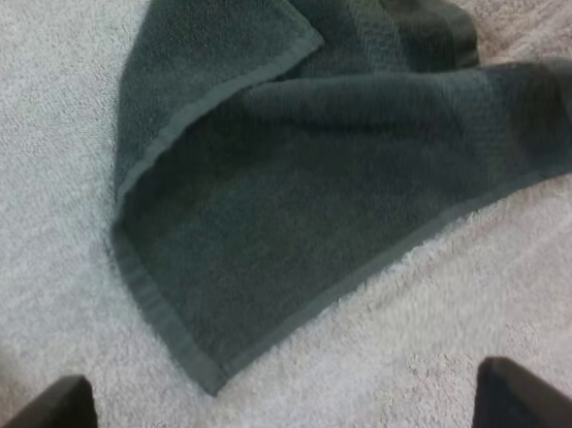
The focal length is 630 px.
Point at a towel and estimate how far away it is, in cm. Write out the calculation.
Pixel: (314, 120)
Opposite edges: (115, 225), (458, 9)
Apparent size = √((458 - 115)² + (225 - 9)²) = 405 px
Physical size ≈ 21.2 cm
Distance from the camera = focal length × physical size / apparent size = 630 × 21.2 / 405 = 33.0 cm
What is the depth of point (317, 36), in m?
0.321
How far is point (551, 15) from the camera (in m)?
0.352
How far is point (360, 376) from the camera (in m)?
0.299
